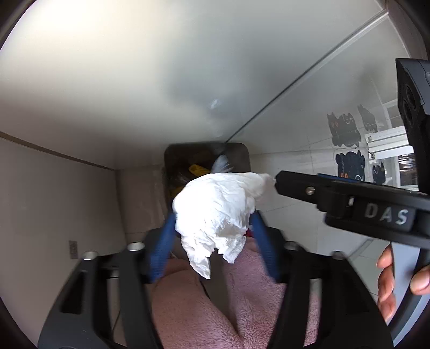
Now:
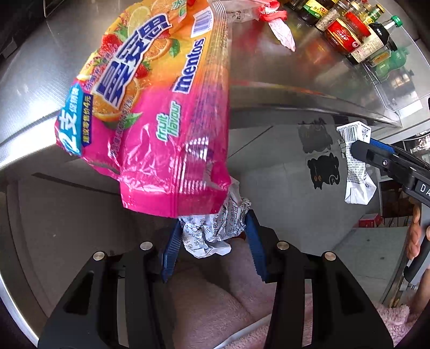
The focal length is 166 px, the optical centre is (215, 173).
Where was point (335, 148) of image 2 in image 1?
[363, 145]
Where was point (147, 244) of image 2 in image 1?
on the gripper
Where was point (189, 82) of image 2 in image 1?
out of view
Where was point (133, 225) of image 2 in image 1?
[123, 208]
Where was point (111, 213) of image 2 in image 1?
[83, 190]
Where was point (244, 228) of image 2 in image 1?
on the gripper
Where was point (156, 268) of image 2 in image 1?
on the gripper
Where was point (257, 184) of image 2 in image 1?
hidden
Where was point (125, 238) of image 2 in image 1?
[103, 224]
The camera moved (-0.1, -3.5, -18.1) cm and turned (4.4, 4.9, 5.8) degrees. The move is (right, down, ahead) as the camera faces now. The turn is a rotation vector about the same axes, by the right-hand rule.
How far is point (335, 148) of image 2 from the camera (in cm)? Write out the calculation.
In image 1: (363, 145)
Lens distortion: too large to triangulate
Depth ≈ 135.8 cm
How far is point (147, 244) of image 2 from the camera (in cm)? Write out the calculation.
In image 1: it moves with the camera, so can't triangulate
Depth ≈ 7.4 cm
